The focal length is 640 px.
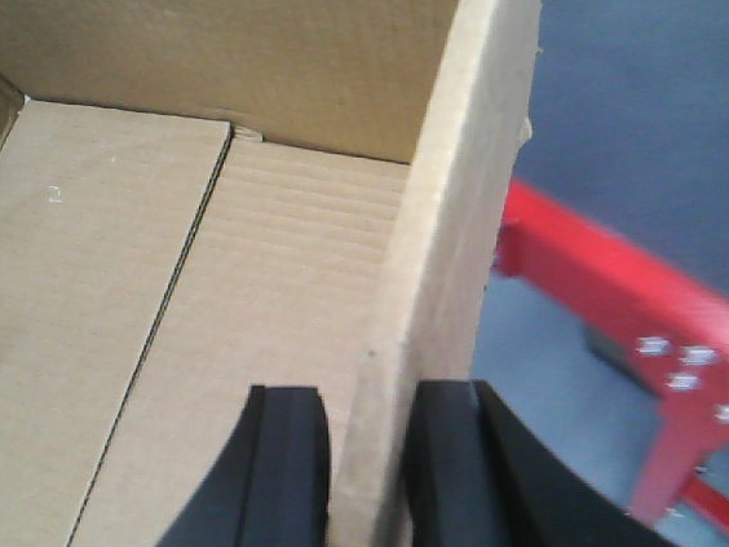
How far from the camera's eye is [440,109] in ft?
0.364

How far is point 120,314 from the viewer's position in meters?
0.325

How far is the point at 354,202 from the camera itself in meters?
0.320

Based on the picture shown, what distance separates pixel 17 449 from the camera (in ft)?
1.027

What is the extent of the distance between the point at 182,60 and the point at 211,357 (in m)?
0.141

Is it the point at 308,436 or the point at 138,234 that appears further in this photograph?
the point at 138,234

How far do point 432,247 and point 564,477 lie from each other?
0.127 ft

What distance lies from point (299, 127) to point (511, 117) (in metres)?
0.168

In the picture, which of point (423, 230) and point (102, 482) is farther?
point (102, 482)

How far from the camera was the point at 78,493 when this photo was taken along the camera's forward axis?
298 millimetres

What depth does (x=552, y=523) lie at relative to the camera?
73 millimetres

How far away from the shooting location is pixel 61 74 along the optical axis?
34.7cm

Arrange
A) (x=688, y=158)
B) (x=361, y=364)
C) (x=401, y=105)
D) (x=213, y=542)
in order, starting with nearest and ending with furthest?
(x=213, y=542) < (x=361, y=364) < (x=401, y=105) < (x=688, y=158)

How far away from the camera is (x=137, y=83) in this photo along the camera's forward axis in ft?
1.079

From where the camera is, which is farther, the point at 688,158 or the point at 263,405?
the point at 688,158

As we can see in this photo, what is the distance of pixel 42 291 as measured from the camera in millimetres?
341

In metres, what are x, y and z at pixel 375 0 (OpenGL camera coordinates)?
(0.004, 0.098, -0.228)

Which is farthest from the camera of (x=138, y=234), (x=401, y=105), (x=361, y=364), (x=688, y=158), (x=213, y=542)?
(x=688, y=158)

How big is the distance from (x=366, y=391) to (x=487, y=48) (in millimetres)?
66

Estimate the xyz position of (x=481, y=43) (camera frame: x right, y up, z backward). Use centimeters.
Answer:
(2.1, 4.1, -11.3)

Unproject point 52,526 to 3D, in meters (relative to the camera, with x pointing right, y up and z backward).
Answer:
(-0.141, -0.114, -0.295)

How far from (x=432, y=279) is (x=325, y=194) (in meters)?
0.223
